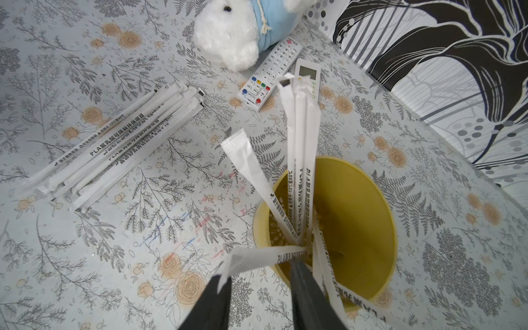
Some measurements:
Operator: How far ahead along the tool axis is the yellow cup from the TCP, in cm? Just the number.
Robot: 8.4
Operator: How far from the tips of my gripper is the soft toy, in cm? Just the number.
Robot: 32.6
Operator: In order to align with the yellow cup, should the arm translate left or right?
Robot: right
